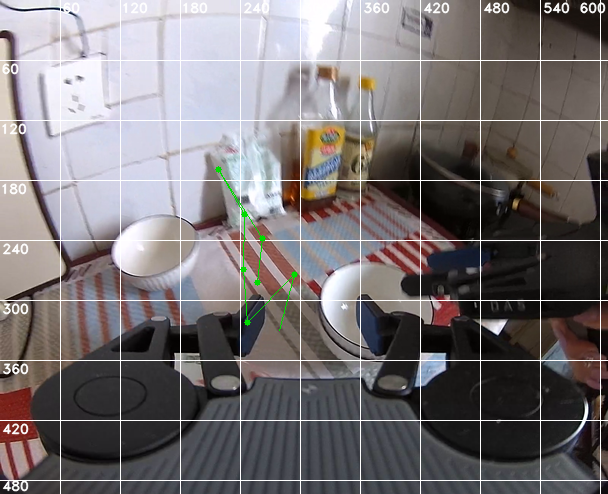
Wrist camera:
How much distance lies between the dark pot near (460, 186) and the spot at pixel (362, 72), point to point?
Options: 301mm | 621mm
301mm
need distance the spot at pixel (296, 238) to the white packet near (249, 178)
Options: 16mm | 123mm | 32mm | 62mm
123mm
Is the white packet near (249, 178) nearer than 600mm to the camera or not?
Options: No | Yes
Yes
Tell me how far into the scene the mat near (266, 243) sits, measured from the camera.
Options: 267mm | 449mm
449mm
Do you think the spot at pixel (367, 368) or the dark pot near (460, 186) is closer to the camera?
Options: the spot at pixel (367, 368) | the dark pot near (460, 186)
the spot at pixel (367, 368)
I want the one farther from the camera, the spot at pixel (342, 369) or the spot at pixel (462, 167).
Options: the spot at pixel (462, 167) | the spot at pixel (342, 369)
the spot at pixel (462, 167)
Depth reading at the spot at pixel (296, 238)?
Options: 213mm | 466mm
466mm
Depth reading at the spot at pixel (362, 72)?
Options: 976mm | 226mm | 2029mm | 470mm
470mm
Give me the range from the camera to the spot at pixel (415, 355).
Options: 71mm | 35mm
71mm
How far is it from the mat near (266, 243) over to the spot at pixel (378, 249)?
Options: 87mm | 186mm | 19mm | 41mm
186mm
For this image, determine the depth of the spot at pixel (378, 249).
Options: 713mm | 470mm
470mm
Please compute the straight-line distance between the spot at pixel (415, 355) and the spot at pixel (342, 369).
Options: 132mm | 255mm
255mm
